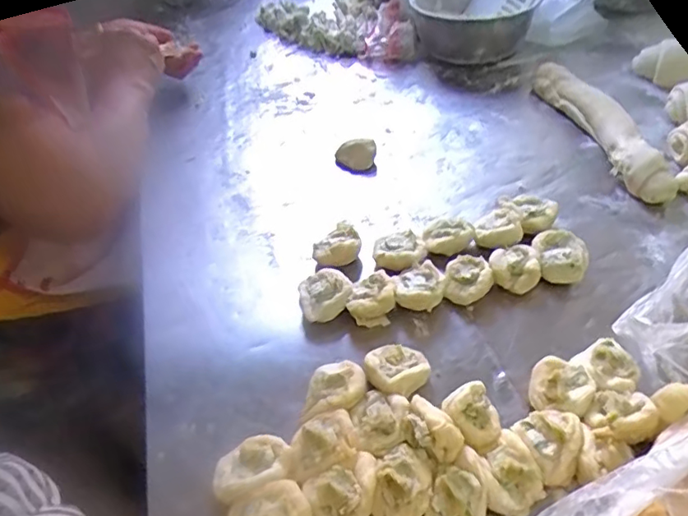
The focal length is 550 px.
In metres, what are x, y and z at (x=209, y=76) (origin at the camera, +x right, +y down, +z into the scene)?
(-0.216, -0.290, 0.882)

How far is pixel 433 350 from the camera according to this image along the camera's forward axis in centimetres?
47.5

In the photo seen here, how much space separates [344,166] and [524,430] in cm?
37.8

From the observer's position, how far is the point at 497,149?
0.673m

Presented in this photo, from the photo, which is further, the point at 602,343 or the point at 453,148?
the point at 453,148

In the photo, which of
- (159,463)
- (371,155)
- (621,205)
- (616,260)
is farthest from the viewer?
(371,155)

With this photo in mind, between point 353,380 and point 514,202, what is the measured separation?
0.269 meters

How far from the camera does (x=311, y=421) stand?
0.412 metres

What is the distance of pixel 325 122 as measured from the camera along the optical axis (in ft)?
2.435

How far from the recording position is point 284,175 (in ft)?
2.137

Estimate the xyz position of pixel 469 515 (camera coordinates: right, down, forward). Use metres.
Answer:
(0.083, 0.169, 0.363)

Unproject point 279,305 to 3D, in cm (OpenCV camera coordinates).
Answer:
(-6.1, 4.5, 52.2)

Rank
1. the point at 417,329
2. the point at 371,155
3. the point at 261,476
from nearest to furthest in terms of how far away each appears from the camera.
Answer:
the point at 261,476 → the point at 417,329 → the point at 371,155

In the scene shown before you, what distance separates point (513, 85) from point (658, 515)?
0.597m

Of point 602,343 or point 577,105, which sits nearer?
point 602,343

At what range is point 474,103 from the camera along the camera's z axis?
0.745m

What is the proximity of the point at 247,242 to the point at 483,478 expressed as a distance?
0.335 m

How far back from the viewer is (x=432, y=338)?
48.4 centimetres

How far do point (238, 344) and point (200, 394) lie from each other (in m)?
0.057

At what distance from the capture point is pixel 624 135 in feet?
2.048

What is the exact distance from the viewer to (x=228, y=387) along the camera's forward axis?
0.457 m

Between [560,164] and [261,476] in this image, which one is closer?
[261,476]

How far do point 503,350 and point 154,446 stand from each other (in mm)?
292
